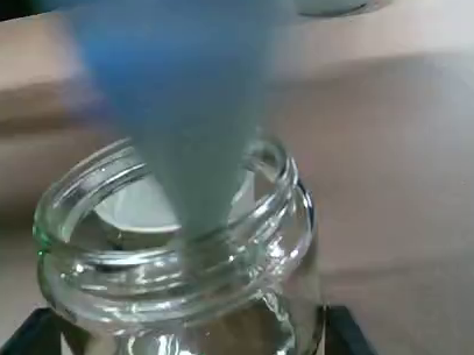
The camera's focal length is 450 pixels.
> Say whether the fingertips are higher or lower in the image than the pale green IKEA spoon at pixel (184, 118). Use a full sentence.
The fingertips are lower in the image.
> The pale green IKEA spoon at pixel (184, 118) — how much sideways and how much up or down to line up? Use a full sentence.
For a straight-on approach to the pale green IKEA spoon at pixel (184, 118), shift the end effector 1 mm to the left and 68 mm up.
